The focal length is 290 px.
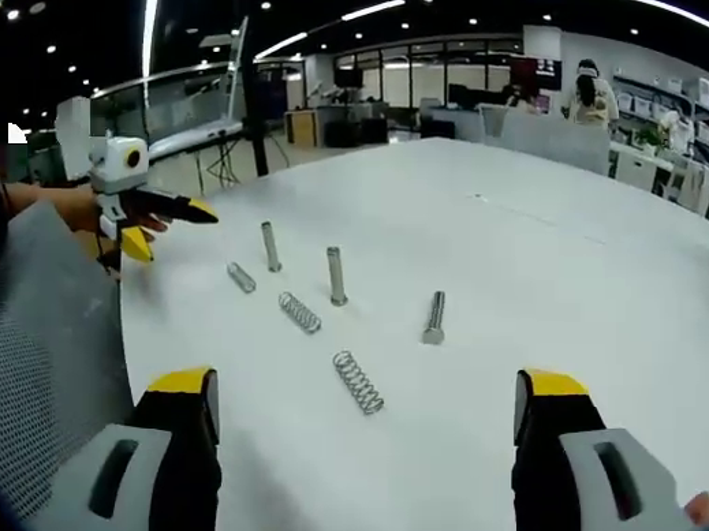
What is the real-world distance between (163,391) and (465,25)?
225.13 inches

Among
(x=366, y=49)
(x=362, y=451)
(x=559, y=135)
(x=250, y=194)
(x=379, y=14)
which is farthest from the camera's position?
(x=366, y=49)

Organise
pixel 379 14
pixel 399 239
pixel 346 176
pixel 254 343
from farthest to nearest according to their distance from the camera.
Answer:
1. pixel 379 14
2. pixel 346 176
3. pixel 399 239
4. pixel 254 343

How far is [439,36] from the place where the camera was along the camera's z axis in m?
3.834

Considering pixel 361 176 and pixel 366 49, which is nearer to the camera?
pixel 361 176

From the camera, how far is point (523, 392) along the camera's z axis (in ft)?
0.238

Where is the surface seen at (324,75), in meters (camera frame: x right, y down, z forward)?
(-0.610, -3.768, 4.874)

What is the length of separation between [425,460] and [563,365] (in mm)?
137

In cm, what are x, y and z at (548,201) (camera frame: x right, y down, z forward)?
(38.6, -12.3, 47.5)

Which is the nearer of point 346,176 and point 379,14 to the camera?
point 346,176

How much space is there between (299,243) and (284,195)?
0.214m

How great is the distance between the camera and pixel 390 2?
3.248 m

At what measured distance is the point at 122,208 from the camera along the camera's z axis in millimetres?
267

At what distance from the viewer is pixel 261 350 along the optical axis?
22.8 cm

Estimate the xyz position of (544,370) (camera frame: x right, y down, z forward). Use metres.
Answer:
(0.148, 0.085, 0.182)

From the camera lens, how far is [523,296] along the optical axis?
259 millimetres

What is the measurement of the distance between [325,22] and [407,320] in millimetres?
5838

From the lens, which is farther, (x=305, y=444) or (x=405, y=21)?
(x=405, y=21)

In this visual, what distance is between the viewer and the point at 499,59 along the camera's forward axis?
11.264ft

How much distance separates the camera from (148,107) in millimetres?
3639

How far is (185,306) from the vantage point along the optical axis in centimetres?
27.8

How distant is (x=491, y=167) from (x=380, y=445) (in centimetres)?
74.7

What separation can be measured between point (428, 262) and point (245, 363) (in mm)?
221
